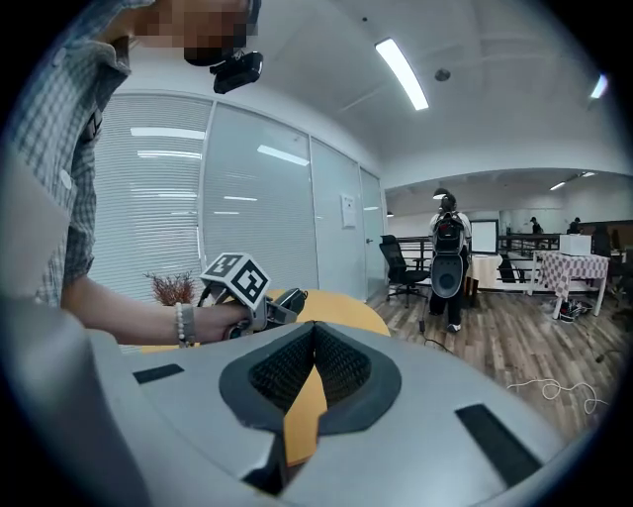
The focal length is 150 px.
**Question:** i need the depth for point (x=206, y=134)
Tell me briefly.
**Answer:** Roughly 2.6 ft from the viewpoint.

**Question:** What's the distance between point (x=359, y=230) and point (x=346, y=133)? Tell me briefly.
**Answer:** I get 5.2 ft.

**Question:** I need to know if point (x=352, y=229) is closer than 20 ft to the camera.
**Answer:** yes

**Question:** From this vantage point, how far off is point (x=332, y=209)? Tell me briefly.
**Answer:** I'd estimate 5.8 ft.

**Question:** distance from camera to point (x=346, y=133)? Tell me briefly.
**Answer:** Close to 6.6 ft.

**Question:** Which one is more distant from the lens: point (x=234, y=261) or point (x=359, y=230)? Tell me briefly.
**Answer:** Farther: point (x=359, y=230)

